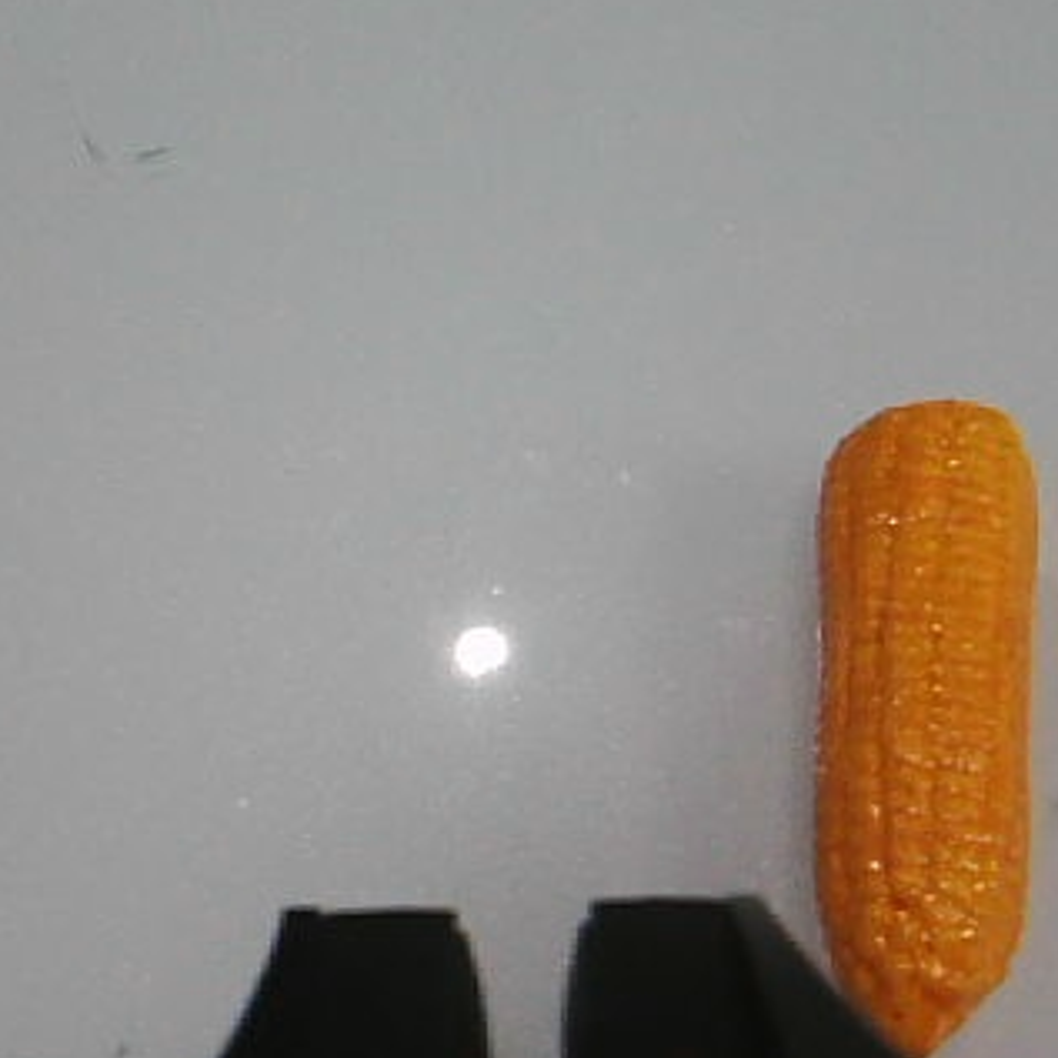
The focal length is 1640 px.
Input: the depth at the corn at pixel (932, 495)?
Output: Approx. 32.7 cm
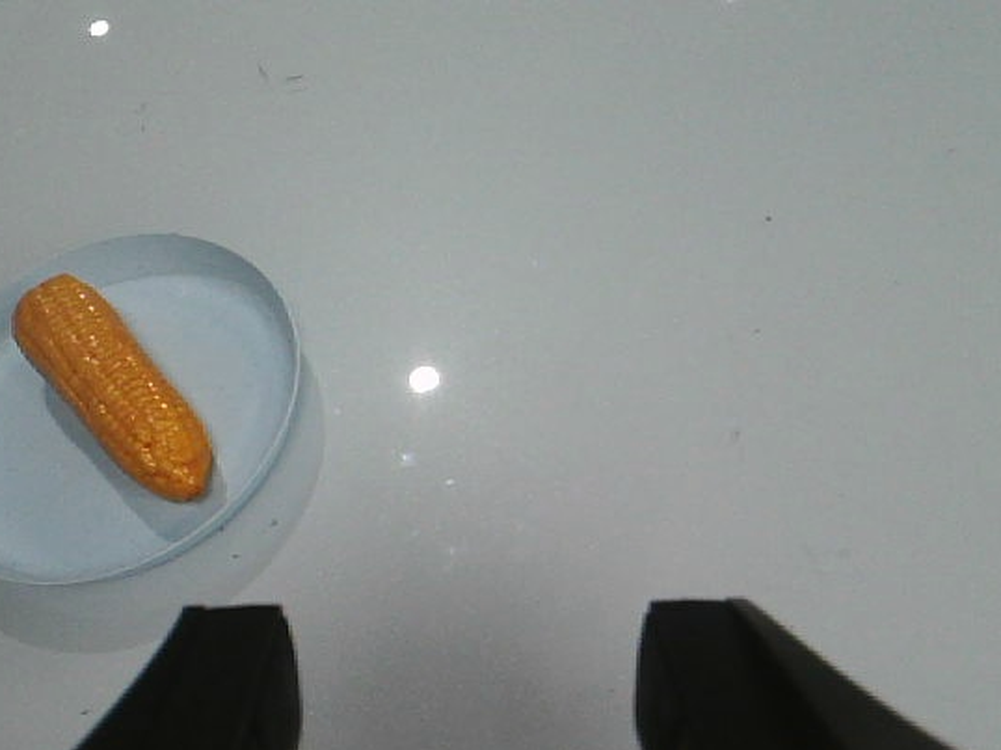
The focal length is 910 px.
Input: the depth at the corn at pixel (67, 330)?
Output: Approx. 40.8 cm
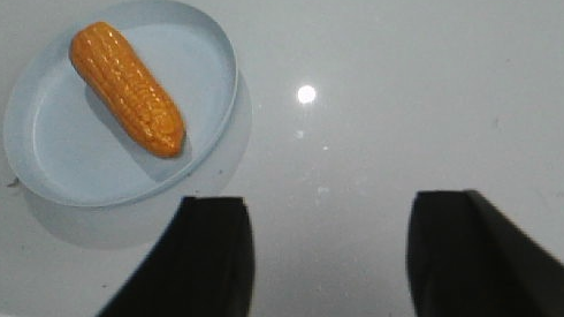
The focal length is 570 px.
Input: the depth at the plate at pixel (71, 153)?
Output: Approx. 43.4 cm
